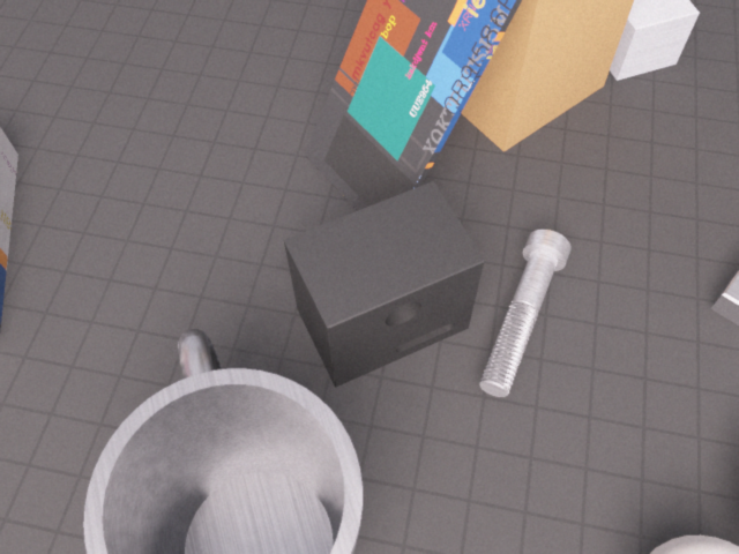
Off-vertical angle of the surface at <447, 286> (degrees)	0
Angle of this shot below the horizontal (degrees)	60
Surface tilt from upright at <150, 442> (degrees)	4
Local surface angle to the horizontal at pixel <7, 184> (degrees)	90
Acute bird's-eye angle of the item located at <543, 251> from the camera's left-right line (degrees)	66
